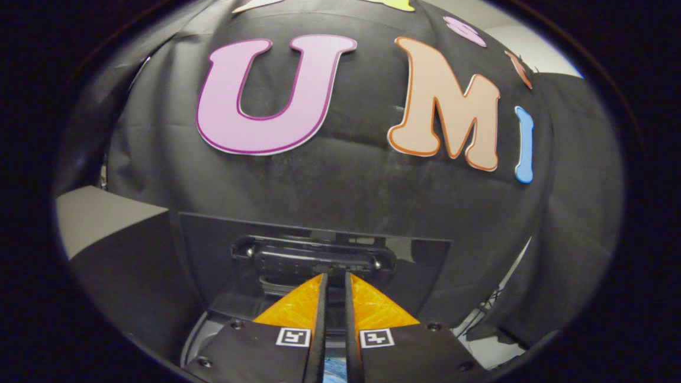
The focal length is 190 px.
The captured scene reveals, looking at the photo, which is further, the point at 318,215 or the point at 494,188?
the point at 494,188

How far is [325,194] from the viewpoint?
33.7 centimetres

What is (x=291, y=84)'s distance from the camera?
283 mm

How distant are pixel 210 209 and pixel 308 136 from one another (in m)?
0.24

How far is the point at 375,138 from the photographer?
318mm

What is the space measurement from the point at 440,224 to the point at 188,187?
1.775 feet

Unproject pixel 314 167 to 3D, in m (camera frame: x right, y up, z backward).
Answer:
(-0.043, 0.047, -0.323)

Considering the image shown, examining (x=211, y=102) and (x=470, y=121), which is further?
(x=470, y=121)

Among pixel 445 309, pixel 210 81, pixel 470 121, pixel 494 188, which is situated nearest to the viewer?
pixel 210 81

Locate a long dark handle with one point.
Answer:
(314, 259)

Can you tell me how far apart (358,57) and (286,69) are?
133 mm

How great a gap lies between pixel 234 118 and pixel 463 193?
0.50m

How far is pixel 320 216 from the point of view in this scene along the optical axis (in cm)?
34.5

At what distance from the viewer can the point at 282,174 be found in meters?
0.32

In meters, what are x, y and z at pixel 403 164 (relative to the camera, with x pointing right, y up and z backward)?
(0.114, 0.058, -0.337)

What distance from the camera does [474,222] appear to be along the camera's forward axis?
0.40m

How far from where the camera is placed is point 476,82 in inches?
11.87

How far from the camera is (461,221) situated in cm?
39.0

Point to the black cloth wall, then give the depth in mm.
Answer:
(346, 182), 335 mm
